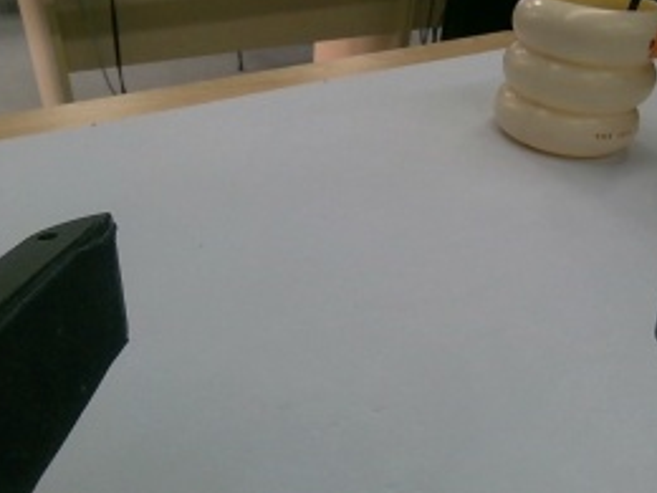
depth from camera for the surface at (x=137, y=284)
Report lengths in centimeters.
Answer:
approx. 25.7 centimeters
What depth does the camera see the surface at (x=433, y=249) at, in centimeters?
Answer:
approx. 29.2 centimeters
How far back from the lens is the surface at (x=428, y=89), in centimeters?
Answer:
approx. 48.1 centimeters
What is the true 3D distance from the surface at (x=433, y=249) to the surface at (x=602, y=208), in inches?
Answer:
approx. 4.8 inches
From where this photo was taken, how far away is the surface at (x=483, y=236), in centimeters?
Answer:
approx. 30.3 centimeters
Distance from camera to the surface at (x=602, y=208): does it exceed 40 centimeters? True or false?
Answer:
false
